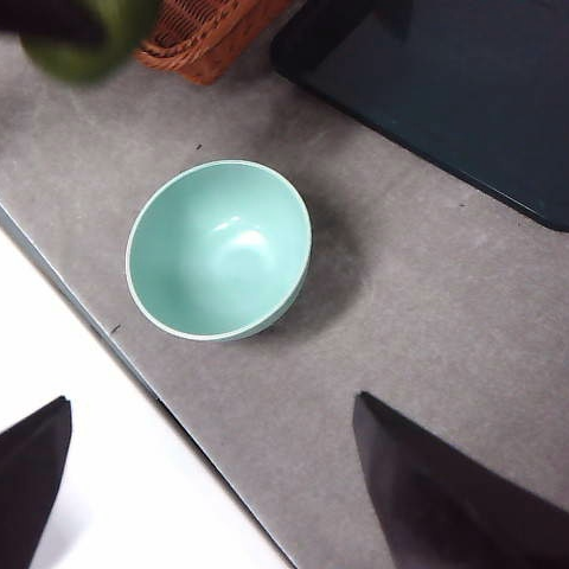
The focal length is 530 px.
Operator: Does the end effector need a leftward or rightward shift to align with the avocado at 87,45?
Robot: Left
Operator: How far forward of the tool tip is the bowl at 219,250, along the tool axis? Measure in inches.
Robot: 10.2in
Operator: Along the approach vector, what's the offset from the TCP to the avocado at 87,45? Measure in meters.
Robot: 0.121m
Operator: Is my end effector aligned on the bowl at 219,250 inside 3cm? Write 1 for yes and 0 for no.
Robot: 0
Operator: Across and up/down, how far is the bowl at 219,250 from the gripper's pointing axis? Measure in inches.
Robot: 0.2in to the right, 1.7in down
